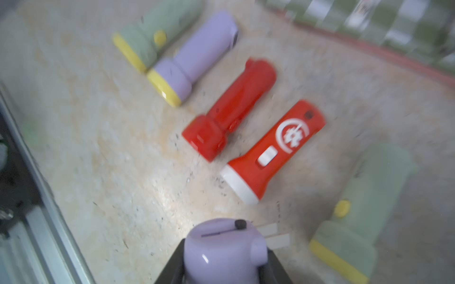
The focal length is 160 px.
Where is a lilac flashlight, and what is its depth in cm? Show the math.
Position in the image: (174, 74)
Edges: (159, 93), (233, 19)
Span in the image = sqrt((233 - 159)^2 + (93 - 19)^2) = 105 px
Physical span ≈ 11.9 cm
Depth = focal length * physical span / span in the image = 160 * 11.9 / 105 = 18.1 cm
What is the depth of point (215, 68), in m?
0.21
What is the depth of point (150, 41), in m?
0.19
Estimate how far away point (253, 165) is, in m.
0.15
